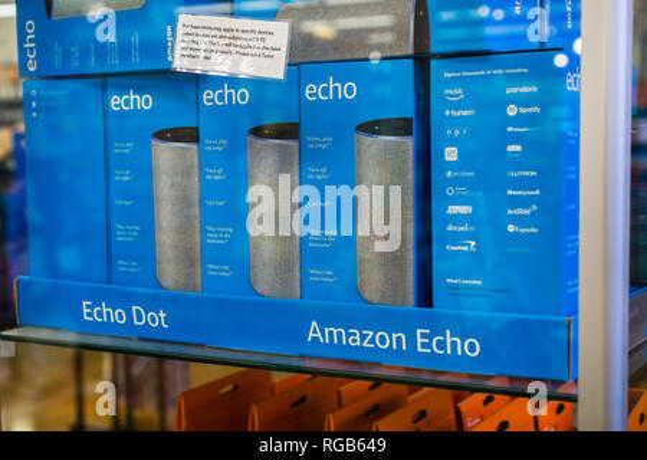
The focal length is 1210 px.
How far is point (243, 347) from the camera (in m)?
0.865
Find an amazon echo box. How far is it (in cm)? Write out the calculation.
Location: (364, 183)
Endpoints: (364, 62), (367, 304)
Size in pixels = sqrt((367 - 364)^2 + (304 - 62)^2) = 242 px
True size: about 16.4 cm
Depth = focal length * true size / size in pixels = 1210 * 16.4 / 242 = 82.0 cm
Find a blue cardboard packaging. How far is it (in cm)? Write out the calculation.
Location: (503, 184)
Endpoints: (501, 55), (509, 311)
Size in pixels = sqrt((509 - 501)^2 + (311 - 55)^2) = 256 px
True size: about 16.4 cm
Depth = focal length * true size / size in pixels = 1210 * 16.4 / 256 = 77.5 cm
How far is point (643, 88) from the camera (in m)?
0.792
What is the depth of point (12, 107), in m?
0.964
